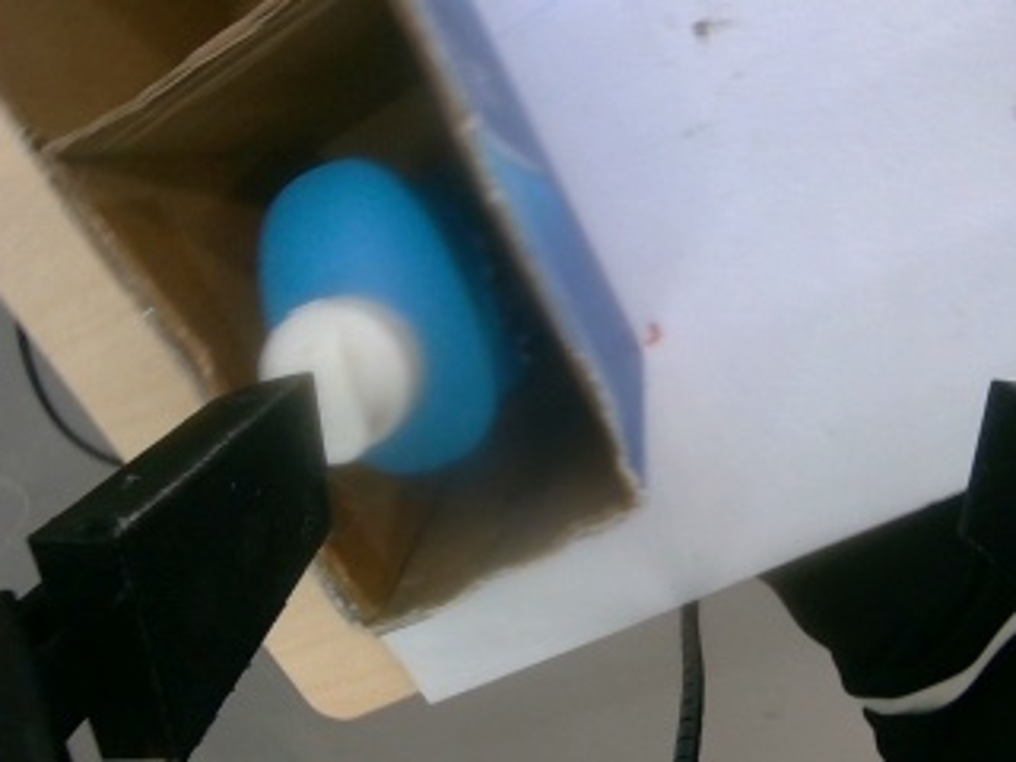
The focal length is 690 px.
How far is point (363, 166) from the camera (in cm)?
17.6
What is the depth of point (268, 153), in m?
0.263
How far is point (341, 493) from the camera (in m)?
0.215
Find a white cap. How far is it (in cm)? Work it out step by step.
Location: (344, 341)
Endpoints: (302, 309), (394, 426)
Size in the image = sqrt((394 - 302)**2 + (426 - 309)**2) = 149 px
Real size ~ 3.0 cm
Depth = focal length * real size / size in the image = 690 * 3.0 / 149 = 13.9 cm
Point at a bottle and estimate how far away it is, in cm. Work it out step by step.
Location: (376, 268)
Endpoints: (385, 168), (395, 469)
Size in the image = sqrt((395 - 385)**2 + (469 - 168)**2) = 301 px
Real size ~ 7.7 cm
Depth = focal length * real size / size in the image = 690 * 7.7 / 301 = 17.7 cm
